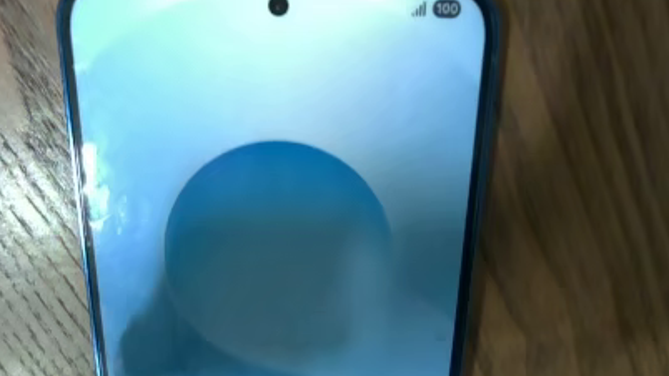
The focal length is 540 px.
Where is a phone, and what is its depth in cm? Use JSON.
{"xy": [282, 94], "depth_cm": 9.5}
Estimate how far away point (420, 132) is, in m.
0.096
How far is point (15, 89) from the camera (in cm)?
10.0
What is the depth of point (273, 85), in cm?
9.4
